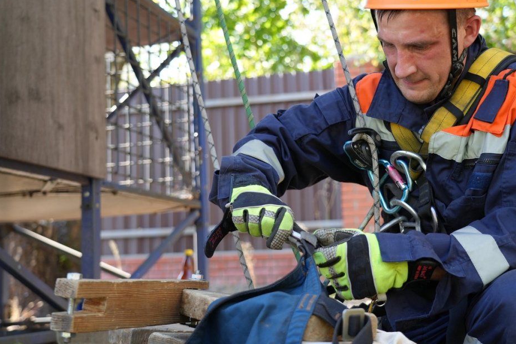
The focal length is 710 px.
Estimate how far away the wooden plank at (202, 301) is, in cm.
220.1
